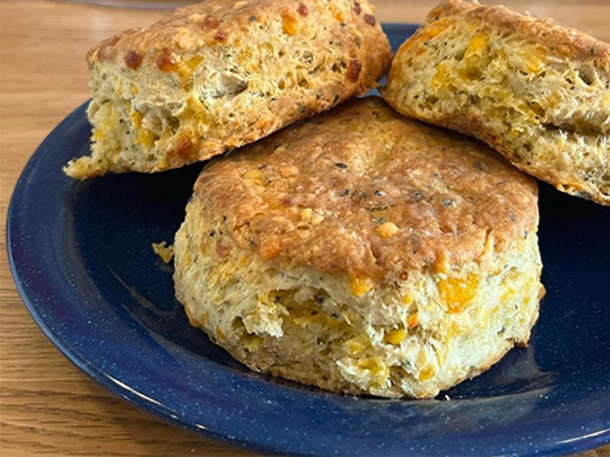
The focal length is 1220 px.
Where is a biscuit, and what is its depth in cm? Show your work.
Location: (362, 254)
Edge pixels: (175, 246), (540, 264)
Apparent size = √((540 - 175)² + (264 - 246)²) = 365 px
Actual size ≈ 8.3 cm
Depth = focal length · actual size / apparent size = 1220 · 8.3 / 365 = 27.7 cm
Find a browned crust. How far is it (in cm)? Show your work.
Location: (366, 193)
Edge pixels: (195, 188), (534, 204)
Apparent size = √((534 - 195)² + (204 - 188)²) = 339 px
Actual size ≈ 8.0 cm
Depth = focal length · actual size / apparent size = 1220 · 8.0 / 339 = 28.8 cm
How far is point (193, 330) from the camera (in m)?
0.291
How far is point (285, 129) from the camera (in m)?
0.323
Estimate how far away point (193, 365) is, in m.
0.271
